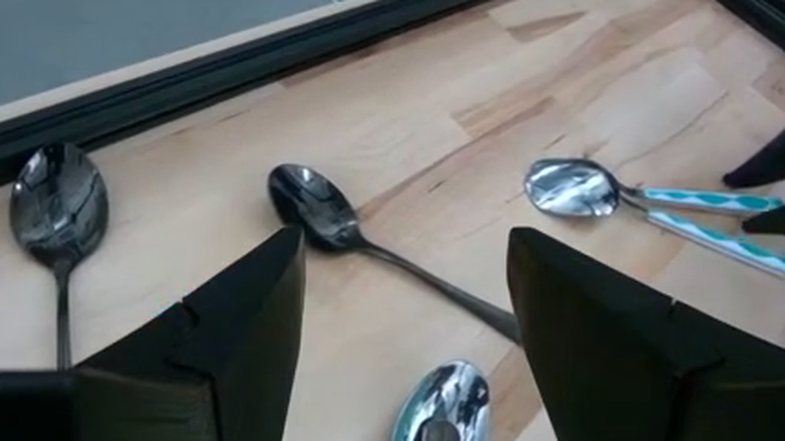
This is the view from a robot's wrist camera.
pointing at the silver spoon at 448,398: required horizontal and vertical move

right 3.0 cm and down 12.4 cm

What's the forward offset of the silver spoon at 448,398 from the fingertips along the tool axis?

approx. 9.8 cm

For the TCP to reach the striped handle at 756,256, what translation is needed in the TCP frame?

right 24.9 cm, down 13.6 cm and forward 23.5 cm

how far left or right do the fingers have to go to be in line with the dark shiny spoon at 312,206

left 3.0 cm

How far ahead of the fingertips, along the gripper's axis, is the dark shiny spoon at 312,206?

approx. 16.1 cm

